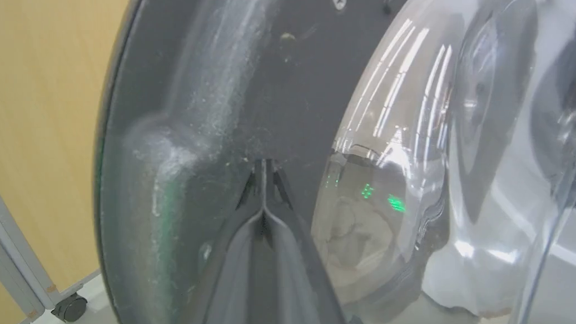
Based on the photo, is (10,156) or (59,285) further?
(59,285)

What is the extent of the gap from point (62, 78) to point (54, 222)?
1.034 feet

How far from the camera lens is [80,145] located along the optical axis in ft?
1.874

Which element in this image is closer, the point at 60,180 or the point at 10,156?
the point at 10,156

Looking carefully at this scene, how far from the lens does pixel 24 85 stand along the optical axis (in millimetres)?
457

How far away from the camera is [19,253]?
1.693ft

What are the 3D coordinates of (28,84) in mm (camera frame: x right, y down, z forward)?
(-491, -147, 463)

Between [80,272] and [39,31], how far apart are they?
55.5 cm

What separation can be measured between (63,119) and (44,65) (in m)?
0.111

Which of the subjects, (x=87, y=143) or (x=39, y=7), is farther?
(x=87, y=143)

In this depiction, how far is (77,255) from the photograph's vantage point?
62.1 centimetres

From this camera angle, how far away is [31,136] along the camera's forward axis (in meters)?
0.488

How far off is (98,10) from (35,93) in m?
0.215

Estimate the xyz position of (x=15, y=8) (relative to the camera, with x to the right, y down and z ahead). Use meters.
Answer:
(-0.480, -0.271, 0.415)

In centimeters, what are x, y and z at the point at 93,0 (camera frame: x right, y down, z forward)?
(-40.7, -33.8, 51.7)

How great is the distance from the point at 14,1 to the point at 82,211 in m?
0.446

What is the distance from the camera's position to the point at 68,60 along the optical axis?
20.12 inches

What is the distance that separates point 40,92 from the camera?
0.483 m

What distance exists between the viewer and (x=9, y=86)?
0.440 meters

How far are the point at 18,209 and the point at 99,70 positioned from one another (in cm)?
33.0

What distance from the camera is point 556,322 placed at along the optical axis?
47.6cm
